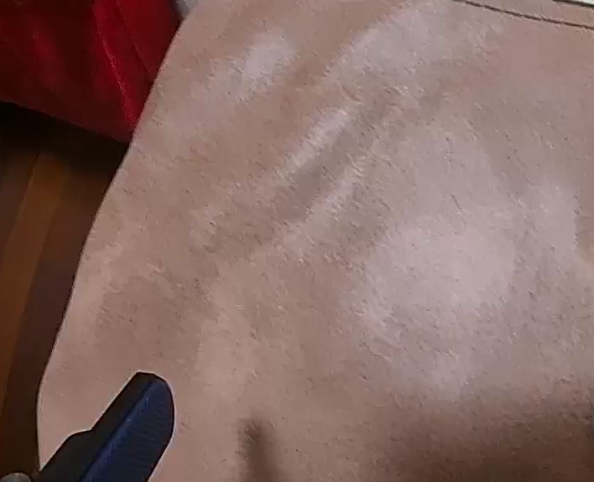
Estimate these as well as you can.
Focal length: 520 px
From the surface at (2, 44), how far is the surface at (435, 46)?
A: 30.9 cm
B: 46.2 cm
B
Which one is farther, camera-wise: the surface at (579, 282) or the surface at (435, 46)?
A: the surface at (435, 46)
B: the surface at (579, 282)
A
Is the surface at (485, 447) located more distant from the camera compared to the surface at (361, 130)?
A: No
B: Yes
A
